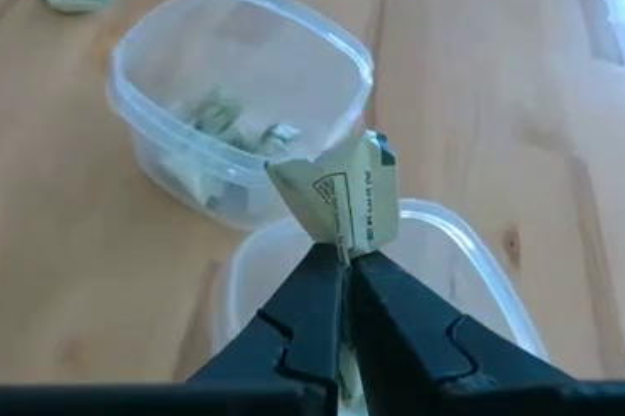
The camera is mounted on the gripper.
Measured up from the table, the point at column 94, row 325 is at 0.0 cm.
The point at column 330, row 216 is 10.7 cm above the table.
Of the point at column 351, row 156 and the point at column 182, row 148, the point at column 351, row 156 is higher.
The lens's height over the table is 19.0 cm.
